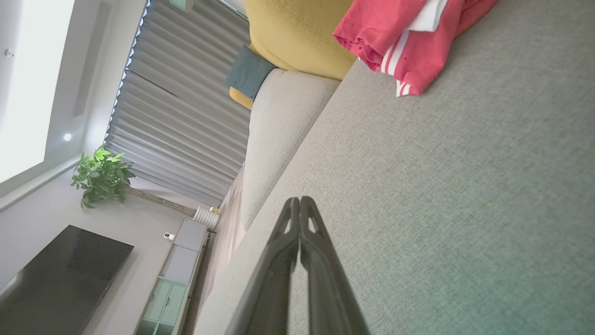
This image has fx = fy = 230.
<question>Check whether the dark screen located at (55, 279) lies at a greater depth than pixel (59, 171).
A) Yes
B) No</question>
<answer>B</answer>
